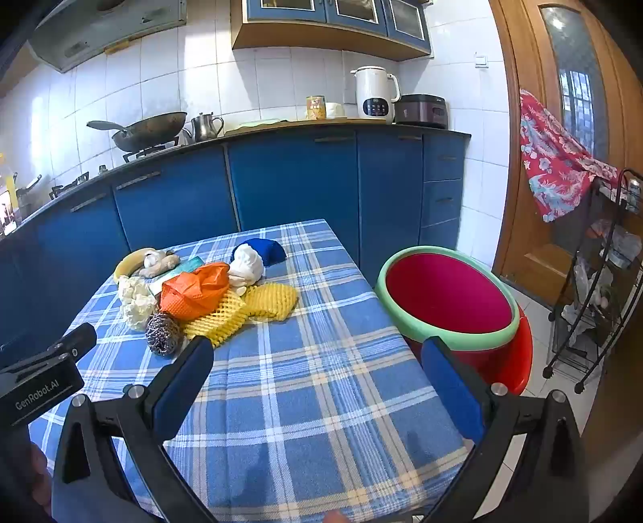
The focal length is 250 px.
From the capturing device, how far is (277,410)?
0.182 m

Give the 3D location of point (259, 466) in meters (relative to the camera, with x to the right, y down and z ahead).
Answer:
(-0.045, 0.150, 0.136)

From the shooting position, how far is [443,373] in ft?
0.270

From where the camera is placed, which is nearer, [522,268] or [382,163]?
[382,163]

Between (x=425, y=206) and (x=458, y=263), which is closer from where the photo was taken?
(x=458, y=263)

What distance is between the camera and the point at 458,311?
1.486 ft

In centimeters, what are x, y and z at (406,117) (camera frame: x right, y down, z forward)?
(48.9, -84.1, 114.7)

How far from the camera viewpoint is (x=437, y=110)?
41.55 inches

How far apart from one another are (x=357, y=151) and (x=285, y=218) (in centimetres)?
37.3

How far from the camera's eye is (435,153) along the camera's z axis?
1.027 m

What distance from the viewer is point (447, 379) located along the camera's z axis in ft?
0.256

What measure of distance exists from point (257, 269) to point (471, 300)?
40.4 centimetres

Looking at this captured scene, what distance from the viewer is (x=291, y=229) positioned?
21.61 inches

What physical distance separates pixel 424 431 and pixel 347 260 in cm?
29.0

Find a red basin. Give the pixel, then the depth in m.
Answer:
(450,298), 0.458 m

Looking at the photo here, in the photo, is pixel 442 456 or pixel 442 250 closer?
pixel 442 456

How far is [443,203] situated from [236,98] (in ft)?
4.010

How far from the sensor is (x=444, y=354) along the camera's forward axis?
0.085 metres
